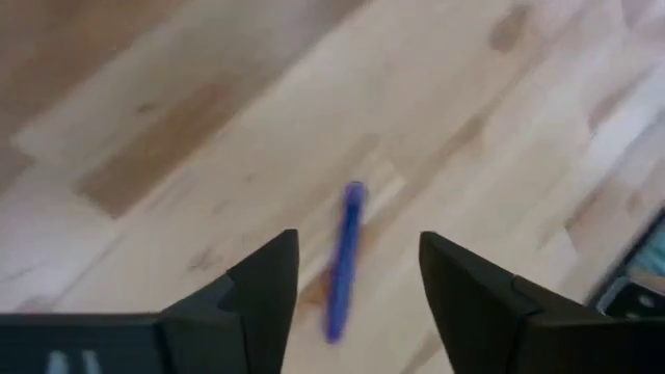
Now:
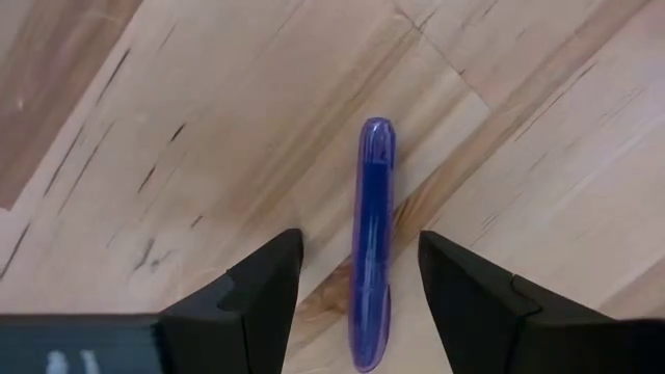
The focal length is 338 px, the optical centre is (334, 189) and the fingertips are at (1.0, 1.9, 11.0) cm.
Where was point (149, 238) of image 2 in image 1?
[208, 249]
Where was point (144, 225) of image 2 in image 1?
[207, 240]
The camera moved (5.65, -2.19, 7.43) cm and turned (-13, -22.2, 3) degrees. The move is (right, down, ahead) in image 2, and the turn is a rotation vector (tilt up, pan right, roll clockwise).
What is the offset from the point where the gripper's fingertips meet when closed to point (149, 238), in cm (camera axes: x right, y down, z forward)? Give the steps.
In image 1: (208, 249)
Lens distortion: small
Without the rotation = (208, 249) rotated by (13, 22.2, -3) degrees = (347, 172)
Disparity in x = 347 - 149 = 198 px
Pixels from centre = 347 - 334 = 13 px
Depth = (focal length · move right - pixels from centre · move ahead) / disparity = (338 · 5.65 - 13 · 7.43) / 198 = (1909.7 - 96.59) / 198 = 1813.11 / 198 = 9.2 cm
Right of the camera = (x - centre x) · depth / focal length = (149 - 334) · 9.2 / 338 = -5.0 cm
Down from the camera = (y - centre y) · depth / focal length = (238 - 189) · 9.2 / 338 = 1.3 cm
Offset = (right, down, depth) - fingertips = (-5.0, 1.3, 9.2) - (1.0, 1.9, 11.0) = (-6.0, -0.6, -1.8) cm
Between the fingers? no
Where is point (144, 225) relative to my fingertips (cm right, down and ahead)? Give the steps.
In image 1: (207, 240)
Lens distortion: small
Without the rotation = (207, 240) rotated by (13, 22.2, -3) degrees = (345, 164)
Disparity in x = 345 - 144 = 201 px
Pixels from centre = 345 - 334 = 11 px
Depth = (focal length · move right - pixels from centre · move ahead) / disparity = (338 · 5.65 - 11 · 7.43) / 201 = (1909.7 - 81.73) / 201 = 1827.97 / 201 = 9.1 cm
Right of the camera = (x - centre x) · depth / focal length = (144 - 334) · 9.1 / 338 = -5.1 cm
Down from the camera = (y - centre y) · depth / focal length = (225 - 189) · 9.1 / 338 = 1.0 cm
Offset = (right, down, depth) - fingertips = (-5.1, 1.0, 9.1) - (1.0, 1.9, 11.0) = (-6.1, -0.9, -1.9) cm
Between the fingers? no
